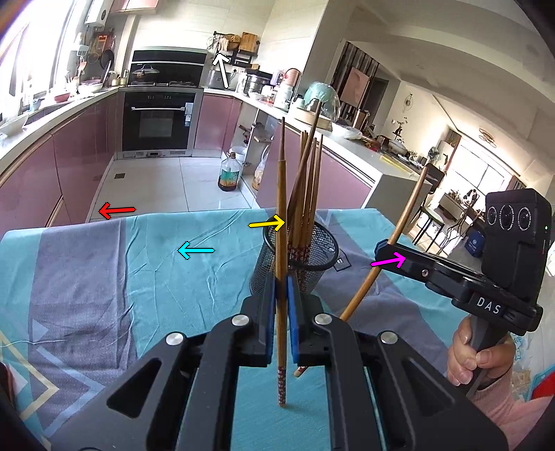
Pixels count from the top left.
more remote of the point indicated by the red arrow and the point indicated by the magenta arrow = point indicated by the red arrow
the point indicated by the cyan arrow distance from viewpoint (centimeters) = 27.9
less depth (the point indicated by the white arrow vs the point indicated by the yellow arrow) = point indicated by the yellow arrow
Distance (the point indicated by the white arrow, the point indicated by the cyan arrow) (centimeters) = 265.0
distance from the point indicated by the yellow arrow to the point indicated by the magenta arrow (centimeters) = 8.9
